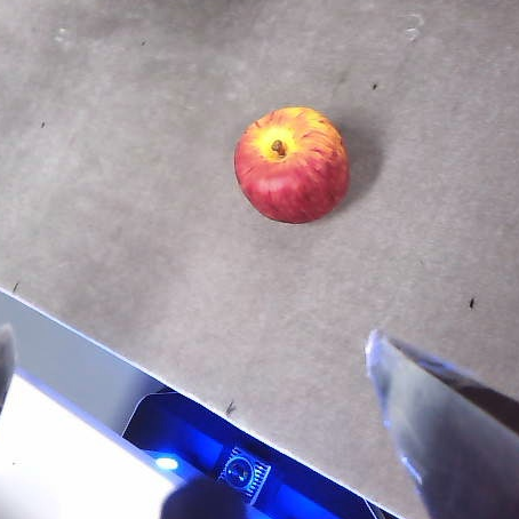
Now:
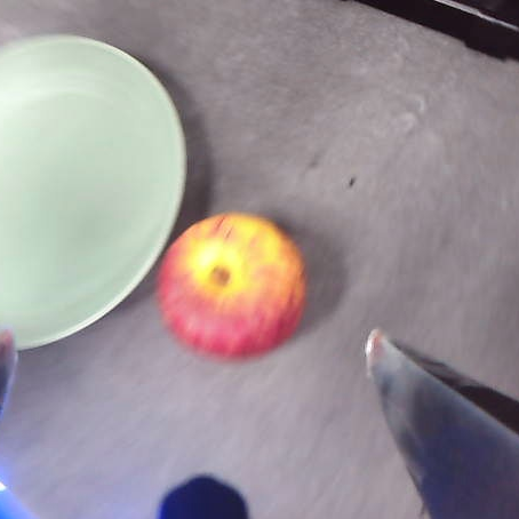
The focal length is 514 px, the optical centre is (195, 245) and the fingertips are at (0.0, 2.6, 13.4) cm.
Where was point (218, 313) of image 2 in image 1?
[281, 172]
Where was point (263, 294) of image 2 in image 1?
[311, 152]
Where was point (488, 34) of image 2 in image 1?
out of view
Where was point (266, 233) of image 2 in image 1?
[309, 111]
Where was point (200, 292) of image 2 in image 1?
[266, 160]
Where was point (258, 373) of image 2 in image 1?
[324, 235]
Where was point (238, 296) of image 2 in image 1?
[293, 157]
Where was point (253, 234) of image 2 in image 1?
[298, 113]
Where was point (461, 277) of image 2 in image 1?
[472, 132]
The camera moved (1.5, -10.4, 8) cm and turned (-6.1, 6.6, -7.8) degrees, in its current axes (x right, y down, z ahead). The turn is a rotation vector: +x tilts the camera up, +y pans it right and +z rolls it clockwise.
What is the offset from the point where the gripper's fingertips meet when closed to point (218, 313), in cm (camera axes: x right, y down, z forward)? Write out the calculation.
Match in image 1: (281, 172)
Lens distortion: small
Without the rotation = (281, 172) rotated by (6.1, -6.6, 7.8) degrees = (235, 125)
Parallax in y = 125 - 313 = -188 px
Pixels from centre = 125 - 245 = -120 px
Depth = (focal length * move down - pixels from centre * move ahead) / parallax = (514 * (-10.4) - (-120) * 8) / (-188) = (-5345.6 - (-960)) / (-188) = -4385.6 / (-188) = 23.3 cm
Right of the camera = (x - centre x) * depth / focal length = (218 - 195) * 23.3 / 514 = 1.0 cm
Down from the camera = (y - centre y) * depth / focal length = (313 - 245) * 23.3 / 514 = 3.1 cm
From the fingertips = (right, down, depth) - fingertips = (1.0, 3.1, 23.3) - (0.0, 2.6, 13.4) = (1.0, 0.5, 9.9) cm
If I closed now, would that point be between the fingertips? no
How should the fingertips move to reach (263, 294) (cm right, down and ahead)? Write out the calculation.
Match in image 1: (311, 152)
Lens distortion: small
Without the rotation = (311, 152) rotated by (6.1, -6.6, 7.8) degrees = (267, 110)
Parallax in y = 110 - 294 = -184 px
Pixels from centre = 110 - 245 = -135 px
Depth = (focal length * move down - pixels from centre * move ahead) / parallax = (514 * (-10.4) - (-135) * 8) / (-184) = (-5345.6 - (-1080)) / (-184) = -4265.6 / (-184) = 23.2 cm
Right of the camera = (x - centre x) * depth / focal length = (263 - 195) * 23.2 / 514 = 3.1 cm
Down from the camera = (y - centre y) * depth / focal length = (294 - 245) * 23.2 / 514 = 2.2 cm
From the fingertips = (right, down, depth) - fingertips = (3.1, 2.2, 23.2) - (0.0, 2.6, 13.4) = (3.1, -0.4, 9.8) cm
If I closed now, would that point be between the fingertips? no
